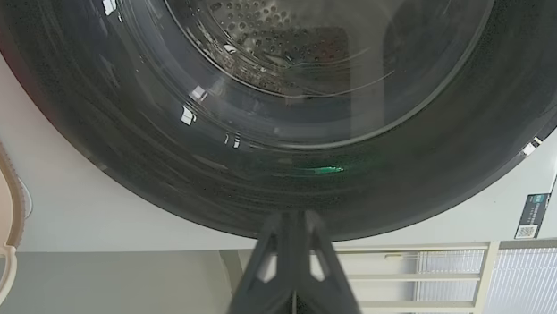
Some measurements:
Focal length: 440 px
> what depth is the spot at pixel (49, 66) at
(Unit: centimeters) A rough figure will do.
Approximately 38 centimeters.
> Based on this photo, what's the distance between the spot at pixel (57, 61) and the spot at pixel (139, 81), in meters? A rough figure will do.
Around 0.07 meters.
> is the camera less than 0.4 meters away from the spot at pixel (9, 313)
no
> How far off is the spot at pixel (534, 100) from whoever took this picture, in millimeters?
The spot at pixel (534, 100) sits about 350 millimeters away.
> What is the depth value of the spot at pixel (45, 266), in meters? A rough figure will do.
Approximately 0.74 meters.
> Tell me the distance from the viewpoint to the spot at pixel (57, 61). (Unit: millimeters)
Somewhere near 376 millimeters.
